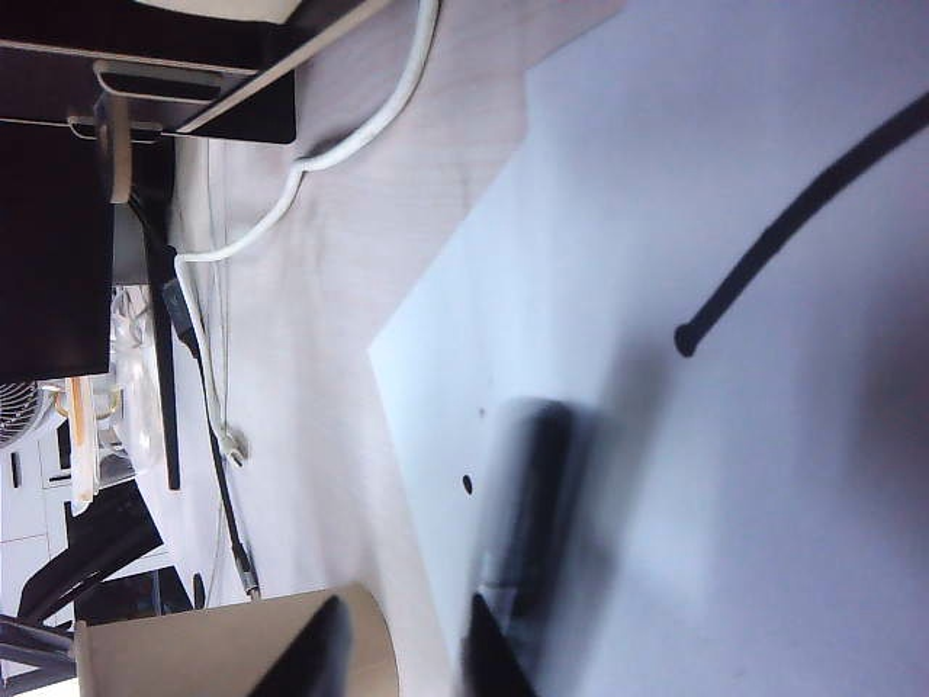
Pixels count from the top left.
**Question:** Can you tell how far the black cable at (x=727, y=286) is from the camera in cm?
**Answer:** roughly 10.9 cm

